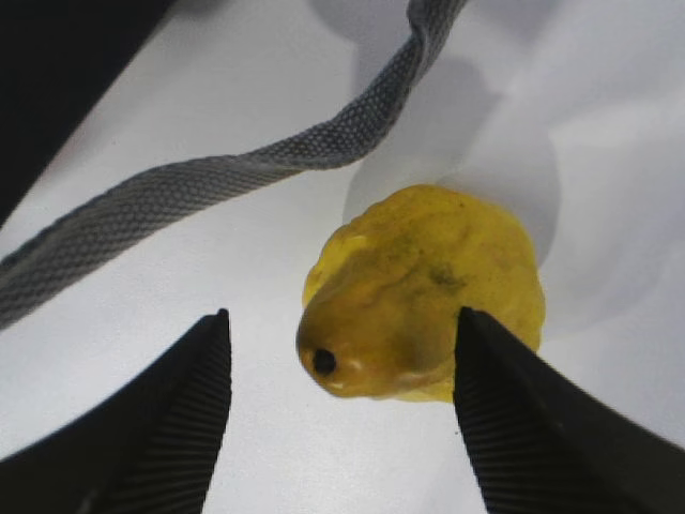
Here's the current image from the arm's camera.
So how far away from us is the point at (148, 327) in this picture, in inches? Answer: 9.3 in
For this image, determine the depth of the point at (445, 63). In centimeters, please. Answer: 19.2 cm
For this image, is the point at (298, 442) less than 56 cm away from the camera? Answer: yes
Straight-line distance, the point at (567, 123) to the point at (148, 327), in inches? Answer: 7.5 in
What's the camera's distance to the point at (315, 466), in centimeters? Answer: 22.9 cm
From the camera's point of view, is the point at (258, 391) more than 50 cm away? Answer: no
